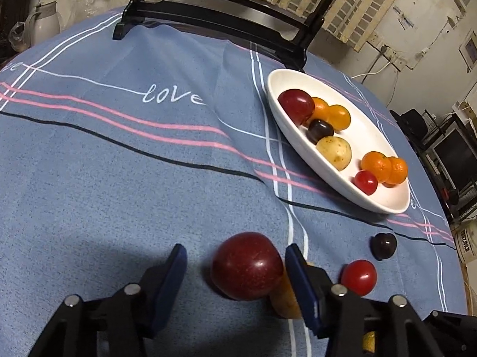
Q1. compared to the big dark red fruit at x=247, y=271, is the black stand at x=214, y=21 closer to or farther from the camera?
A1. farther

Q2. To place the big dark red fruit at x=247, y=271 at the black stand at x=214, y=21, would a person move it down or up in the picture?
A2. up

Q3. Is the big dark red fruit at x=247, y=271 too wide for fingers limited to a 3 inches opening? True or false?
A3. False

